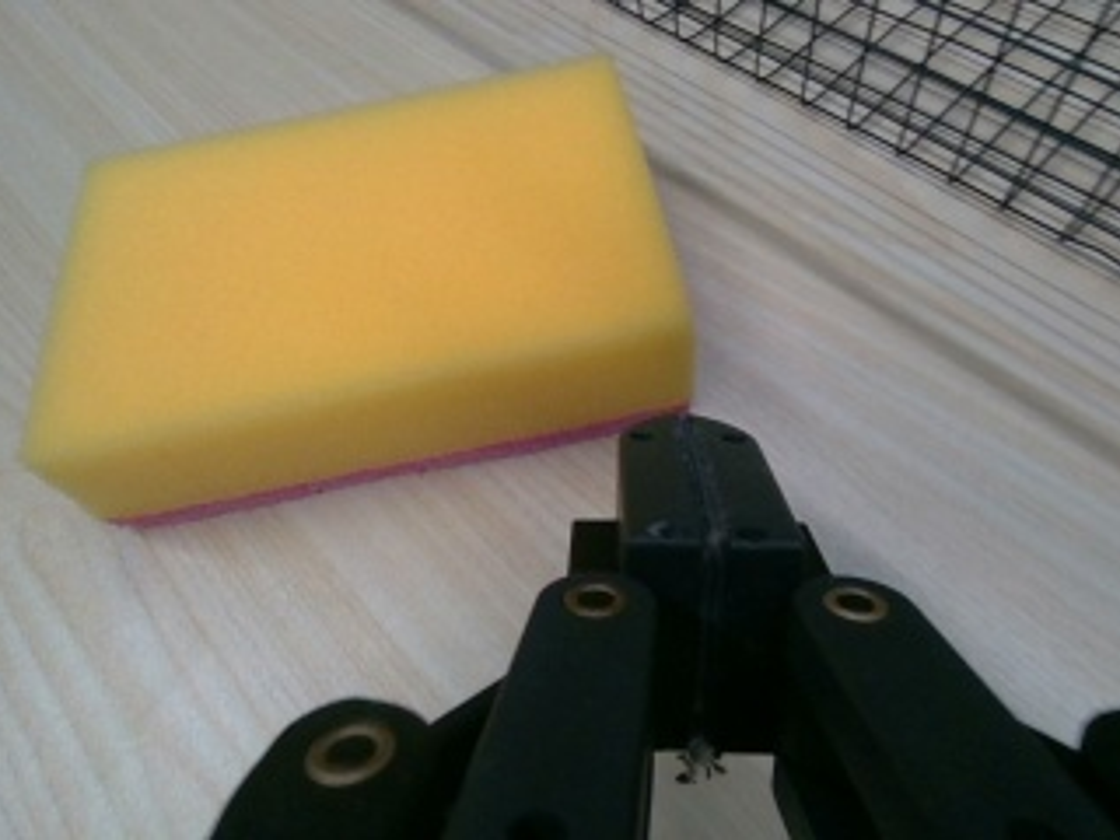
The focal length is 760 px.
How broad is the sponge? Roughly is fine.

7 cm.

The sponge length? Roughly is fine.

11 cm.

